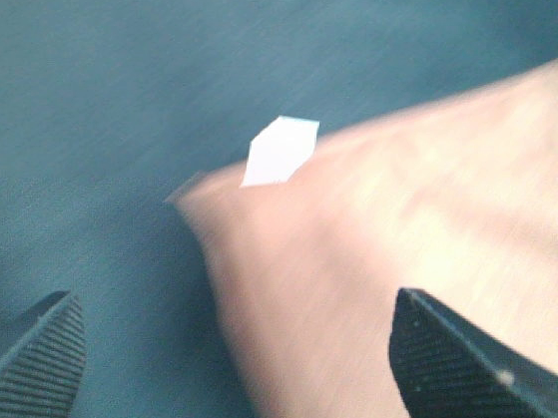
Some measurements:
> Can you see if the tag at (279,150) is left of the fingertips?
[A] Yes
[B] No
B
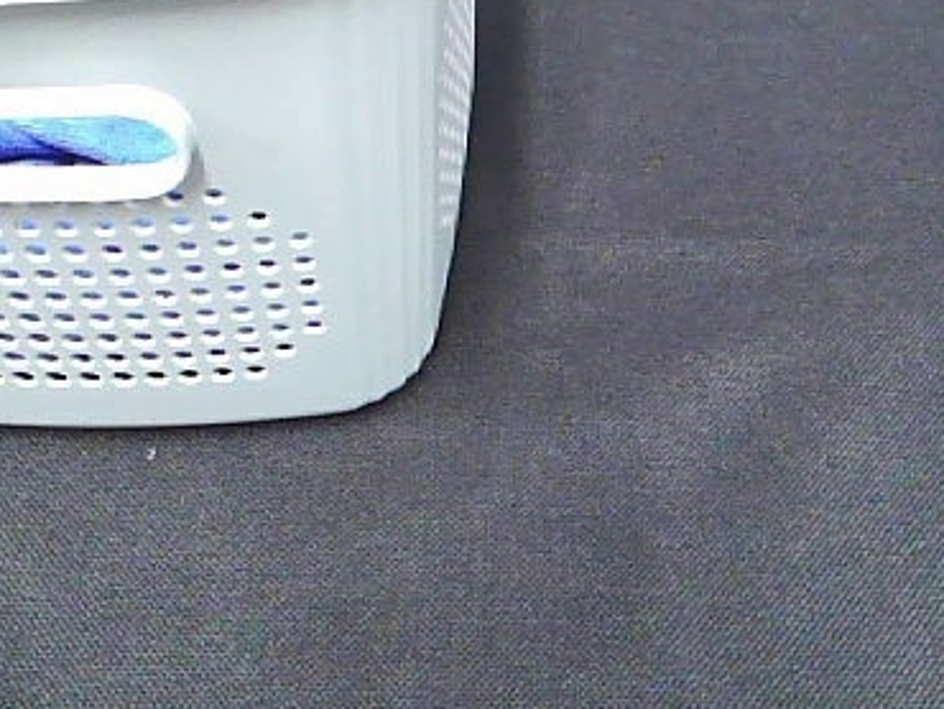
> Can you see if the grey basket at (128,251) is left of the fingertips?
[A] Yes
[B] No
A
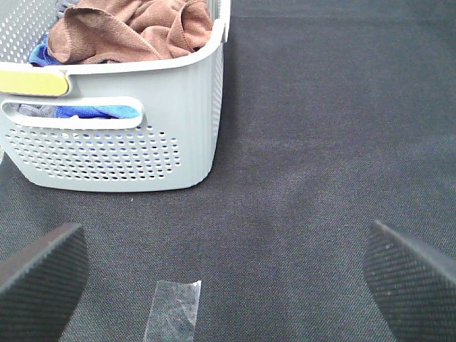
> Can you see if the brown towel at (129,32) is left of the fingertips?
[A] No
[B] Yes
B
